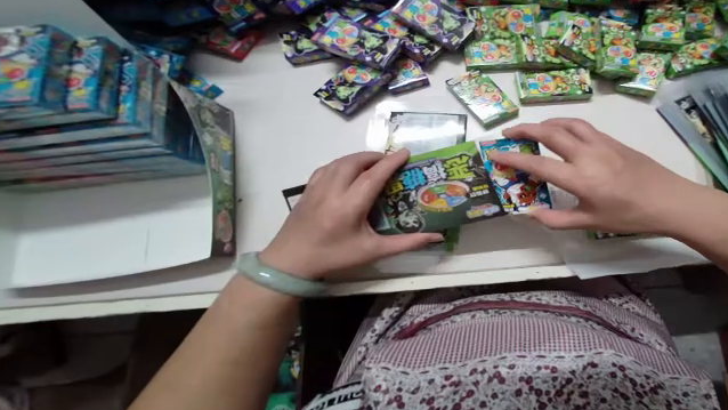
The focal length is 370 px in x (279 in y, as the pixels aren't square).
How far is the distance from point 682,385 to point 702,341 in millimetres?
1096

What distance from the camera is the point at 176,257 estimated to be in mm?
445

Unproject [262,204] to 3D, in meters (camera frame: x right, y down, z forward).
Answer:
(-0.092, -0.003, 0.439)

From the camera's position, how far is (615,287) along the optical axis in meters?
0.365

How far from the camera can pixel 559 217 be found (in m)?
0.238

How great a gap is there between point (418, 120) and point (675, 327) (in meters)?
1.132

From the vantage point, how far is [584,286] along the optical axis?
38.0 cm

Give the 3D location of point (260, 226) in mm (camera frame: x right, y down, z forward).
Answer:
(-92, 26, 434)

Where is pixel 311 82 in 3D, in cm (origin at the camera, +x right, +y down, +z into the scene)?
(-5.4, -18.2, 44.5)

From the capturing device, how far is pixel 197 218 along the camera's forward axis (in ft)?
1.487

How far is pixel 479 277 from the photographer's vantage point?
13.39 inches

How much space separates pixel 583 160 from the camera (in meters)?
0.205

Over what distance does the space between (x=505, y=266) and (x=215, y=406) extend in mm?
235

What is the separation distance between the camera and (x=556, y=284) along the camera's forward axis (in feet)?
1.282

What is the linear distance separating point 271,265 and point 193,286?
133 millimetres

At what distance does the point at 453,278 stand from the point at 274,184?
224mm

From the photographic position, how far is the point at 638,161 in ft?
0.653
